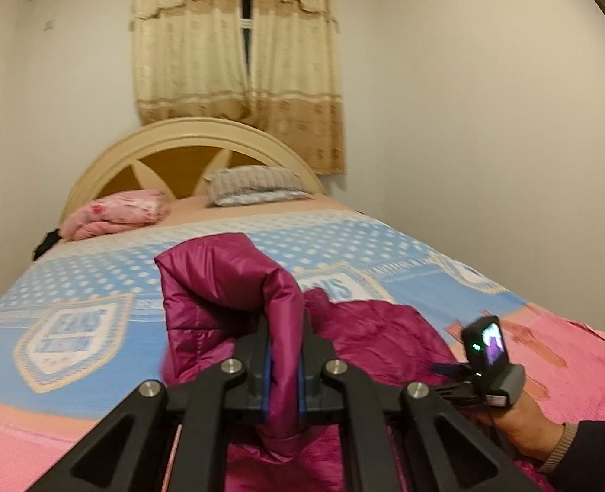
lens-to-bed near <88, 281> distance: 0.59 m
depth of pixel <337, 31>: 1.55 m
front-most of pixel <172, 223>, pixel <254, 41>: pixel <172, 223>
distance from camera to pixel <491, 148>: 1.15 m
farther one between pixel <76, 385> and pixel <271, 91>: pixel <271, 91>
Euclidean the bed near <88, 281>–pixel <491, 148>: 1.92 m
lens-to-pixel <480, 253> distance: 1.39 m
